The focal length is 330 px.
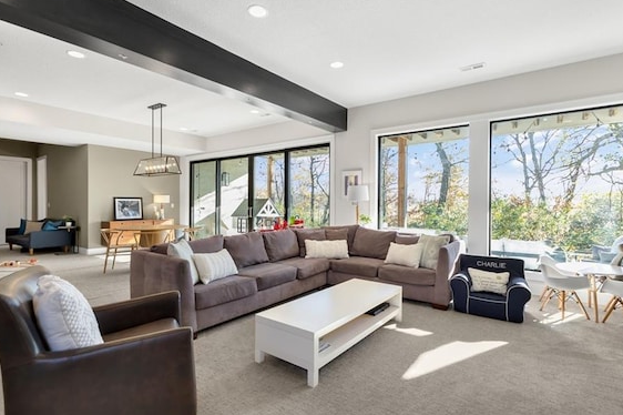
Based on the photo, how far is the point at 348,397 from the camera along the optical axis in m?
2.10

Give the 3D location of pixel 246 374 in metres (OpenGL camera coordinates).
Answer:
(-0.46, -1.19, -2.38)

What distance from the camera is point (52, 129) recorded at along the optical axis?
5.95m

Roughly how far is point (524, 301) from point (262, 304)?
2696 millimetres

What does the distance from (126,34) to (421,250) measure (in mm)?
3827

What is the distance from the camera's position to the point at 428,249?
4154 millimetres

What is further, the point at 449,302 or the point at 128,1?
the point at 449,302

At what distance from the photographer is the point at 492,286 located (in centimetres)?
362

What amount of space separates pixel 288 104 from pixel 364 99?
153cm

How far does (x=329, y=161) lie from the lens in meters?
6.29

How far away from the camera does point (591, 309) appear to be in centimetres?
385

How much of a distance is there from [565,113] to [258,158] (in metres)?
5.72

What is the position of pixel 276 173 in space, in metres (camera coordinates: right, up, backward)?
(-0.78, 0.76, -7.38)

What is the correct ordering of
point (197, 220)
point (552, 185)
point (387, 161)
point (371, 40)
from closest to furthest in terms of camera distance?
point (371, 40) < point (552, 185) < point (387, 161) < point (197, 220)

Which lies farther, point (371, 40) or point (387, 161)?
point (387, 161)

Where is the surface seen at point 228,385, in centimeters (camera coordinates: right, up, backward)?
(-56, -119, -224)

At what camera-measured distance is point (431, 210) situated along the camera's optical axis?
5.32 metres

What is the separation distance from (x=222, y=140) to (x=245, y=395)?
7.07 metres

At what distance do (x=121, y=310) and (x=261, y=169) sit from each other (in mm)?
5845

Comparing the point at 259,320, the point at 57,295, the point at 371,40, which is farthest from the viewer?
the point at 371,40

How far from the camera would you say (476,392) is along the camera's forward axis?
216 cm

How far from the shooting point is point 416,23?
313 centimetres

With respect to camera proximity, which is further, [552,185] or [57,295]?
[552,185]
